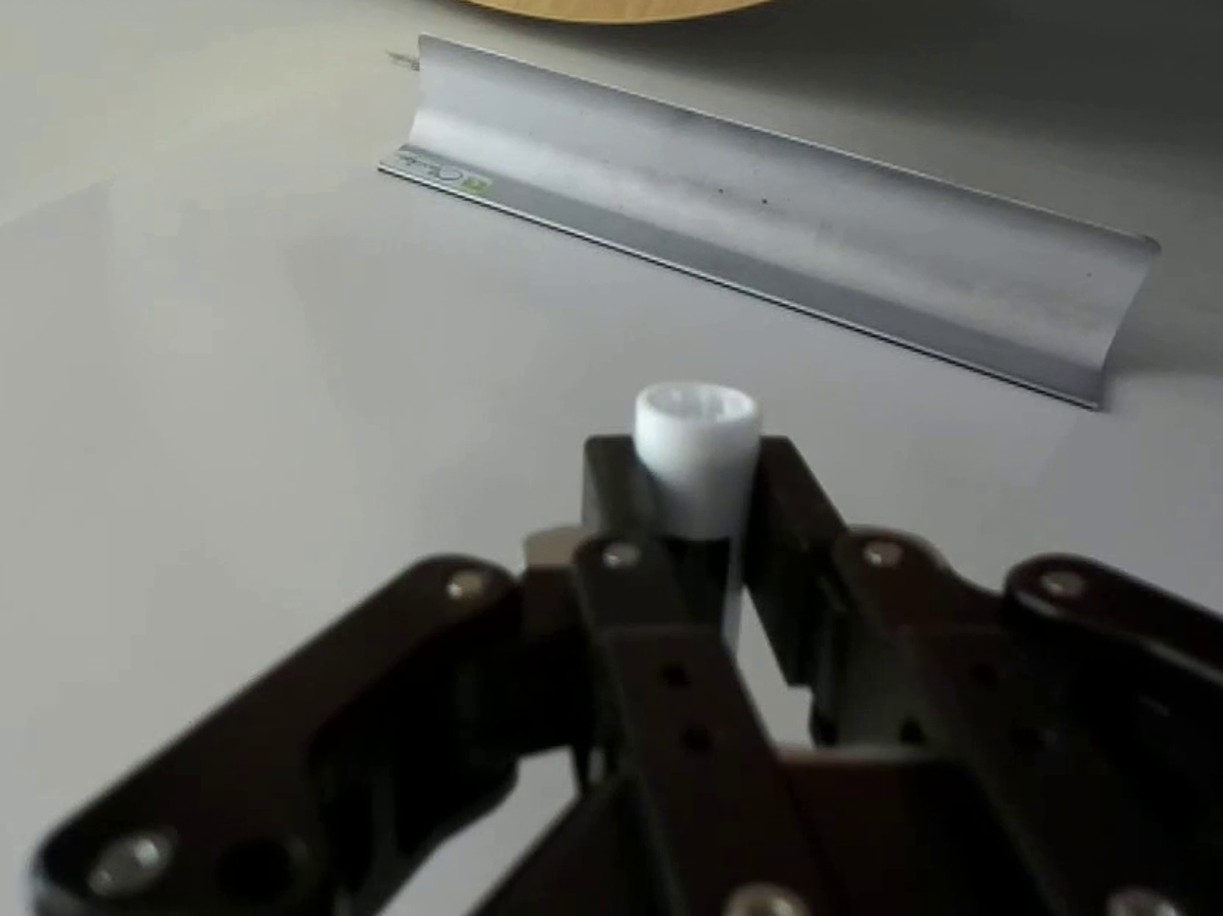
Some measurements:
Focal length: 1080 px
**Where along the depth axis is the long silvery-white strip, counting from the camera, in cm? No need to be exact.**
45

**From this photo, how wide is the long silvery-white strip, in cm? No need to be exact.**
6

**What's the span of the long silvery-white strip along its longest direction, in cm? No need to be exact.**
31

